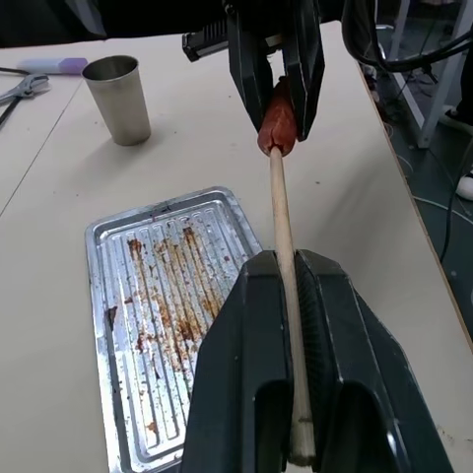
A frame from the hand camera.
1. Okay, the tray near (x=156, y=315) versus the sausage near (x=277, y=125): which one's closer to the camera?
the sausage
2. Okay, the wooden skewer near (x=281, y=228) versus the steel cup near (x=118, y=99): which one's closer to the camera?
the wooden skewer
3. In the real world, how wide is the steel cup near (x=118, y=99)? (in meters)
0.050 meters
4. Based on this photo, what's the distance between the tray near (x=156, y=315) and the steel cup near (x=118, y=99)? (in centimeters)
24.3 centimeters
